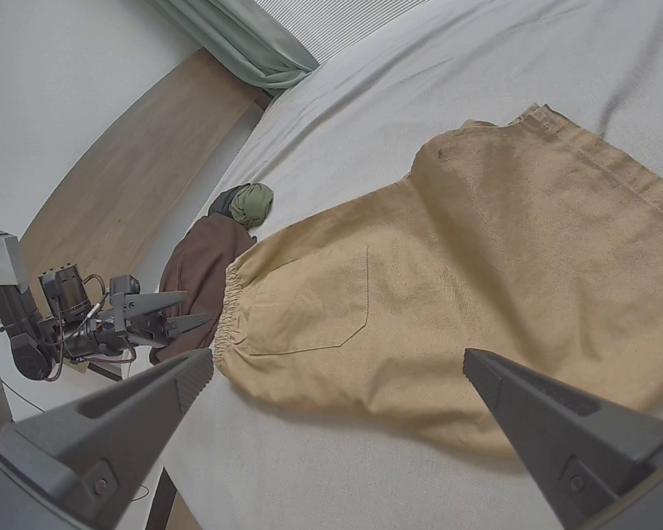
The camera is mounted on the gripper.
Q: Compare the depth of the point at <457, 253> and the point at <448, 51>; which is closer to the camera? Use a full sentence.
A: Comparing the point at <457, 253> and the point at <448, 51>, the smaller distance from the camera belongs to the point at <457, 253>.
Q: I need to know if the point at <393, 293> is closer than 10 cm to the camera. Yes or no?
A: No
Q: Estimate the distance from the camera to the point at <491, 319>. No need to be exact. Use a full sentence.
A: The depth at the point at <491, 319> is 18 cm.
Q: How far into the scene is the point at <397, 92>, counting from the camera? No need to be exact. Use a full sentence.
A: The point at <397, 92> appears at a camera distance of 42 cm.
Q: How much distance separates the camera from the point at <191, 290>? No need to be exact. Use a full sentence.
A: Measured from the camera, the point at <191, 290> is 50 cm away.
